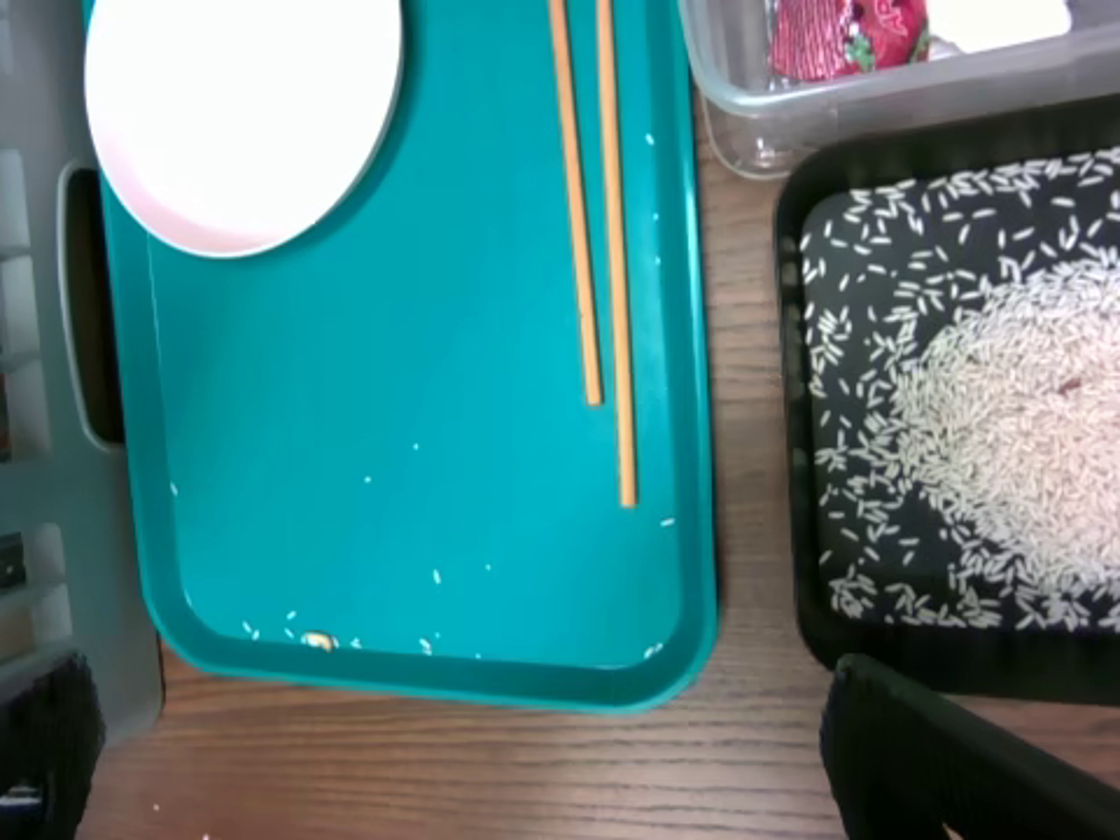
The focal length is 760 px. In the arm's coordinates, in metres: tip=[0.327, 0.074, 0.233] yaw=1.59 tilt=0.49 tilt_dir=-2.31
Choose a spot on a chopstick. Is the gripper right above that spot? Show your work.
Chopstick: at (575, 199)
Going straight down, the gripper lands at: (669, 450)
Error right in the picture ≈ -0.041 m
Error up in the picture ≈ 0.105 m
Picture right, in the arm's axes = (cos(yaw), sin(yaw)) = (cos(1.59), sin(1.59)) = (-0.019, 1.000)
Picture up, in the arm's axes = (-sin(yaw), cos(yaw)) = (-1.000, -0.019)
Move = error right × picture right + error up × picture up = -0.041 × (-0.019, 1.000) + 0.105 × (-1.000, -0.019) = (-0.104, -0.043) m
Goal = tip + move = (0.327, 0.074) + (-0.104, -0.043) = (0.223, 0.031) m
Distance to move = √((-0.104)² + (-0.043)²) = 0.113 m
Lined up (within 0.02 m)? 0.113 ≥ 0.02, so no
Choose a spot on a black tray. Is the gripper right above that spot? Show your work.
Black tray: at (1062, 666)
Going straight down, the gripper lands at: (669, 450)
Error right in the picture ≈ 0.139 m
Error up in the picture ≈ -0.068 m
Picture right, in the arm's axes = (cos(yaw), sin(yaw)) = (cos(1.59), sin(1.59)) = (-0.019, 1.000)
Picture up, in the arm's axes = (-sin(yaw), cos(yaw)) = (-1.000, -0.019)
Move = error right × picture right + error up × picture up = 0.139 × (-0.019, 1.000) + (-0.068) × (-1.000, -0.019) = (0.065, 0.140) m
Goal = tip + move = (0.327, 0.074) + (0.065, 0.140) = (0.392, 0.214) m
Distance to move = √(0.065² + 0.140²) = 0.154 m
Lined up (within 0.02 m)? 0.154 ≥ 0.02, so no
